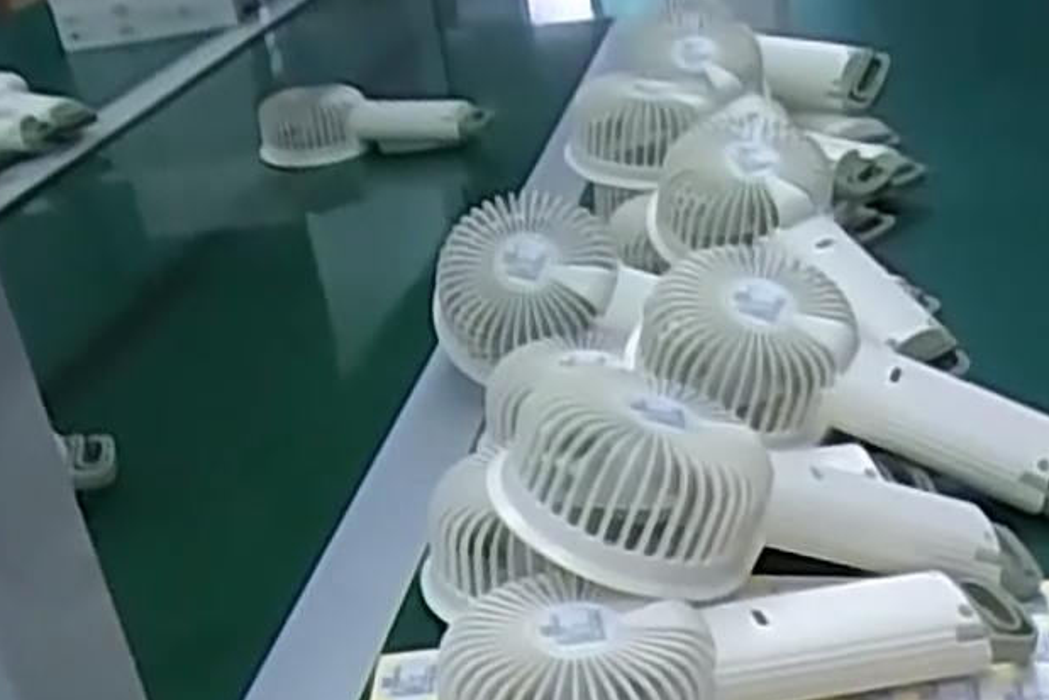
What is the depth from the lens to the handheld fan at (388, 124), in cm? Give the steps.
Edges: (258, 133), (490, 113)
True size across the line of sight ≈ 17.7 cm
Size in pixels = √((490 - 258)² + (133 - 113)²) = 233 px
Focal length ≈ 1320 px
Distance = focal length · true size / size in pixels = 1320 · 17.7 / 233 = 100.3 cm
